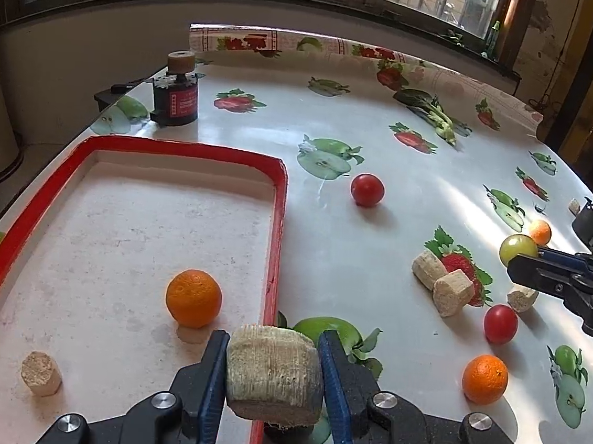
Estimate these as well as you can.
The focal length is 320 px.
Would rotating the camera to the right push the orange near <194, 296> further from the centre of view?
yes
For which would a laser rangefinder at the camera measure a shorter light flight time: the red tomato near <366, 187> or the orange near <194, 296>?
the orange
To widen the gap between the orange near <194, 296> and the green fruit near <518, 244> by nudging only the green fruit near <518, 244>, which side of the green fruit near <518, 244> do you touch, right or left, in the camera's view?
left
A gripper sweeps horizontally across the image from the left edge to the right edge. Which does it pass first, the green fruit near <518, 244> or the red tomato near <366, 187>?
the red tomato
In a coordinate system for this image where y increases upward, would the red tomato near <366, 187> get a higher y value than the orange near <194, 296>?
yes
